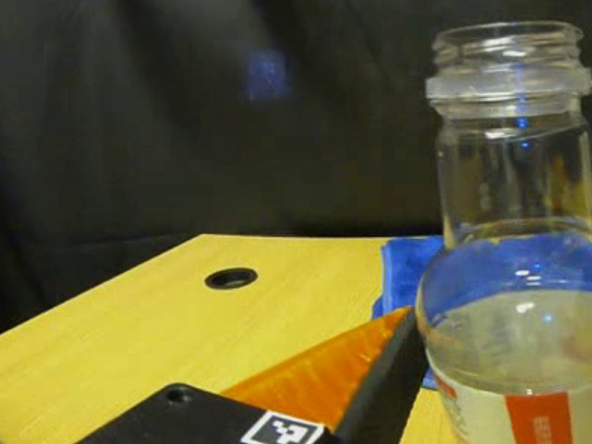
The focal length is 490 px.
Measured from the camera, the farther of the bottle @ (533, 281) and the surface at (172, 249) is the surface at (172, 249).
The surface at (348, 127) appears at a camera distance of 466 millimeters.
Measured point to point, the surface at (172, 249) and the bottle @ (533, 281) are 546 millimeters apart.
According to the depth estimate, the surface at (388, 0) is 395 millimeters from the camera.
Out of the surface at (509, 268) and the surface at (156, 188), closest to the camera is the surface at (509, 268).
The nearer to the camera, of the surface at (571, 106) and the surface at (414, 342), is the surface at (571, 106).
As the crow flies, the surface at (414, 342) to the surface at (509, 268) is 60 millimeters.
